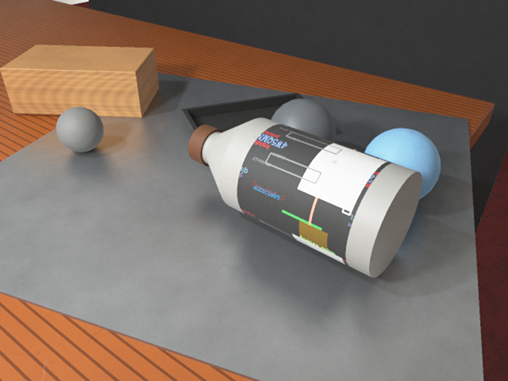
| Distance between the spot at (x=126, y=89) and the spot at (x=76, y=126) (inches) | 3.4 |
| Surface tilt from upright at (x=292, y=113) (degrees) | 56 |
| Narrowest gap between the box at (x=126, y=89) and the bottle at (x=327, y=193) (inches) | 5.3 |
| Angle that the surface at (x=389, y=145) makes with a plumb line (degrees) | 53 |
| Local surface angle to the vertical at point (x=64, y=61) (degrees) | 90 |
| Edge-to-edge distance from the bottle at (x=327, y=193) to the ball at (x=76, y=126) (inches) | 4.0 |
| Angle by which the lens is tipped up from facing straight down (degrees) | 56 |
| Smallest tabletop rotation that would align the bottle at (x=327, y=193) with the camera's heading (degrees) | 52 |
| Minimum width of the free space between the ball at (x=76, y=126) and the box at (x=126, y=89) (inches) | 1.9 |
